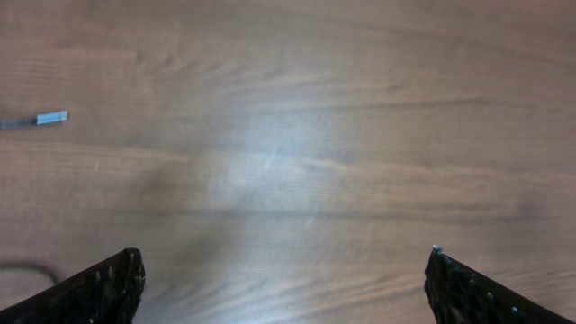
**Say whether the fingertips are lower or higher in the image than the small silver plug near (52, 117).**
The fingertips are lower in the image.

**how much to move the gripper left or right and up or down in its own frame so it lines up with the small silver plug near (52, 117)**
Aligning the claw with the small silver plug near (52, 117) in the gripper's own frame takes 27.3 centimetres left and 2.8 centimetres down.

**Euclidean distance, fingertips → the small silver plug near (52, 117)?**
Right now, the small silver plug near (52, 117) is 37.3 centimetres from the gripper tips.

